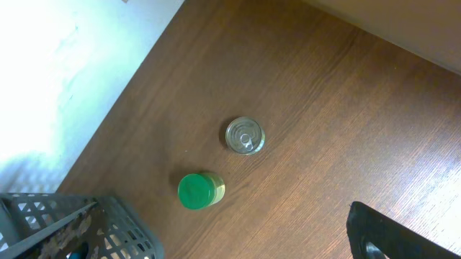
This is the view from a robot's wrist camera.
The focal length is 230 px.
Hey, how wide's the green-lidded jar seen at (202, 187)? Roughly 6.2 centimeters.
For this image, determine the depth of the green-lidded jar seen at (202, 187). Roughly 42.2 centimeters.
